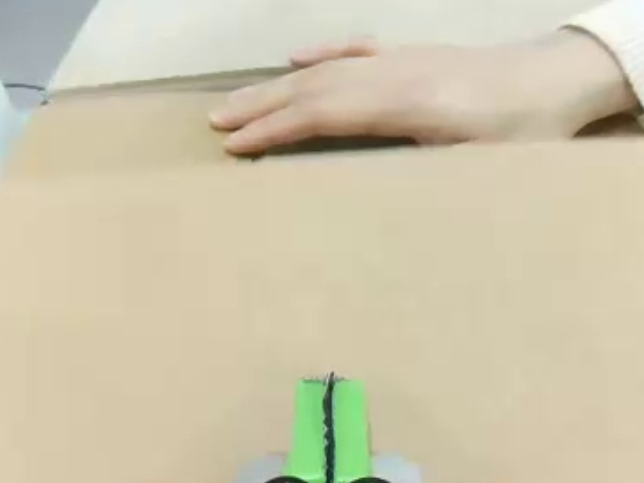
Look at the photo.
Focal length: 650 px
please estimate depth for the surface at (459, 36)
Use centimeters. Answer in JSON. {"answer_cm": 33.1}
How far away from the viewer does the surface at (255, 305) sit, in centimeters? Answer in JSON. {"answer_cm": 18.4}
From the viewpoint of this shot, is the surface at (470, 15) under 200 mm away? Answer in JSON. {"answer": false}
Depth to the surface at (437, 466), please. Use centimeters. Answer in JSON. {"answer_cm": 14.9}
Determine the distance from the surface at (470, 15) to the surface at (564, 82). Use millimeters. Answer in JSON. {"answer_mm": 103}
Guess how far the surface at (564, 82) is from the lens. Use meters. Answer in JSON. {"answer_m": 0.264}
